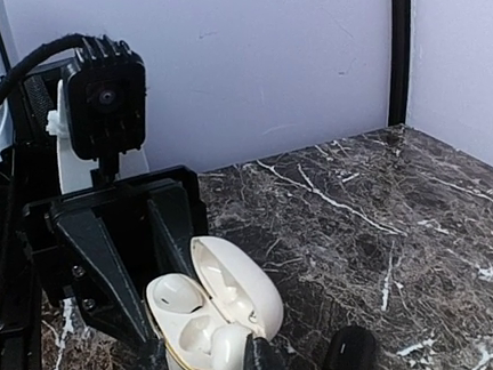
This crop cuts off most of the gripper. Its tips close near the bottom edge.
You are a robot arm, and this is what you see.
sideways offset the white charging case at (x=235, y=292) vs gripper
10 millimeters to the right

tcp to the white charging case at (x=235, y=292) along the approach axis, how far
32 millimeters

